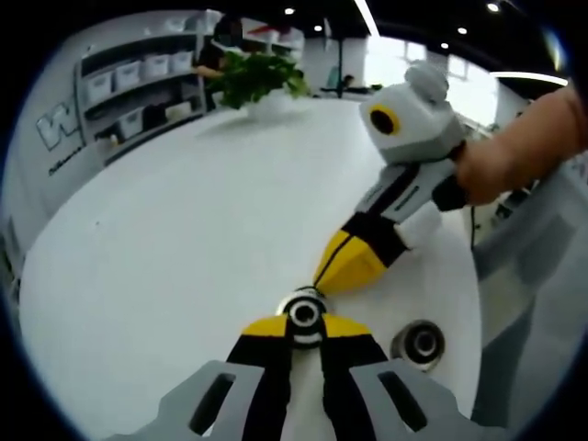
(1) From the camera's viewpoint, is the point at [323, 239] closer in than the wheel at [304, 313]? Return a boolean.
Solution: False
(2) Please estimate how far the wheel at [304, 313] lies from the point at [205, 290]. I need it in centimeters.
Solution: Roughly 9.4 cm in a straight line.
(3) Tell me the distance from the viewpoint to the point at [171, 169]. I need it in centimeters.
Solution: 36.3 cm, roughly.
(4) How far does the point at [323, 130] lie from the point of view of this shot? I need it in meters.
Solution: Approximately 0.523 m.
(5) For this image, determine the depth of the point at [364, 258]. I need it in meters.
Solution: It's about 0.117 m away.
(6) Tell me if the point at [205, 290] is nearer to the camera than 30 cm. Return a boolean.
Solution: True
